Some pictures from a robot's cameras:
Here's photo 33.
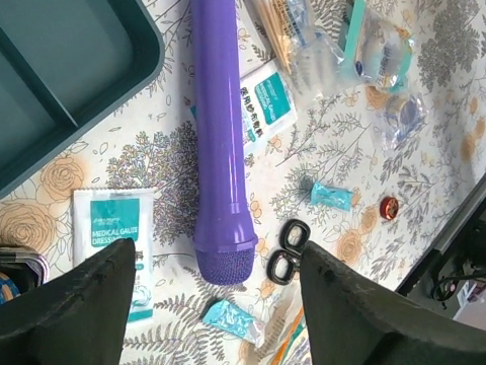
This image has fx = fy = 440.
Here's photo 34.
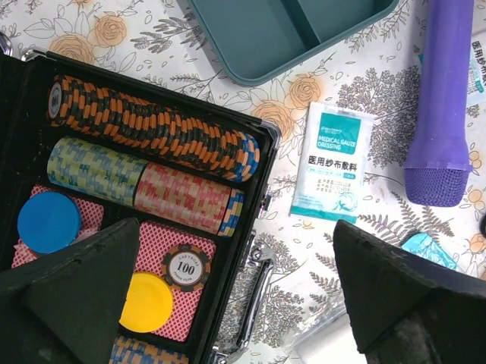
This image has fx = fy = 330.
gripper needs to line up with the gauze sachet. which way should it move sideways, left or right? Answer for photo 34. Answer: Right.
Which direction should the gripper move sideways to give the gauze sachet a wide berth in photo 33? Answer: Right.
